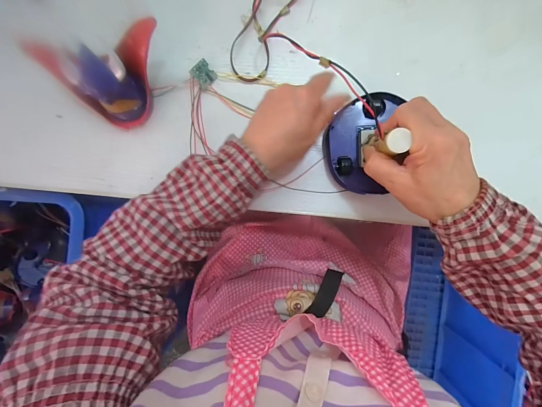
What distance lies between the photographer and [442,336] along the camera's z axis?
0.680m

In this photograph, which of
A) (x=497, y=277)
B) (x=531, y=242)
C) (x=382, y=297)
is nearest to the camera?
(x=531, y=242)

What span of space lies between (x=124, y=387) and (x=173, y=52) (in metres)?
0.344

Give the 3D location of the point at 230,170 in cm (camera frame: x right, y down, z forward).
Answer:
(-3.8, -3.1, 24.8)

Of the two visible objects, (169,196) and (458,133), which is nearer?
(458,133)

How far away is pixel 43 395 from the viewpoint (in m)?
0.172

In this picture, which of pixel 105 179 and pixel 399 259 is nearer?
pixel 105 179

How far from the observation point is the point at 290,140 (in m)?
0.254

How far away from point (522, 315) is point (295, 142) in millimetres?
247

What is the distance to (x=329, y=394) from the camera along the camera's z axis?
216 mm

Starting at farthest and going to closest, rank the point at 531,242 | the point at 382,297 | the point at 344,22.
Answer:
the point at 382,297 → the point at 344,22 → the point at 531,242

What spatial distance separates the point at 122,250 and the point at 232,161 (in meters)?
0.127

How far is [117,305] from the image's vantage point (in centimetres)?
22.7

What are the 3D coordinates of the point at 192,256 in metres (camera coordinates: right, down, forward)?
(-0.076, 0.052, 0.261)

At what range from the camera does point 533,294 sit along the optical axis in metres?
0.217

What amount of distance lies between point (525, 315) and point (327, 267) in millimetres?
270

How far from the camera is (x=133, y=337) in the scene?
21.2 cm

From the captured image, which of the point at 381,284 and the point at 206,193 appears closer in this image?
the point at 206,193

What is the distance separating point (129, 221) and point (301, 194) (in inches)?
7.51

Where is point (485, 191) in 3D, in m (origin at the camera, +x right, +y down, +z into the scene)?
(0.177, -0.010, 0.220)

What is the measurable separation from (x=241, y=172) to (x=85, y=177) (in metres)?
0.225

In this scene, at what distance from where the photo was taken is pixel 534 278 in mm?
212

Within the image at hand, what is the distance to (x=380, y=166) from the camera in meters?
0.242
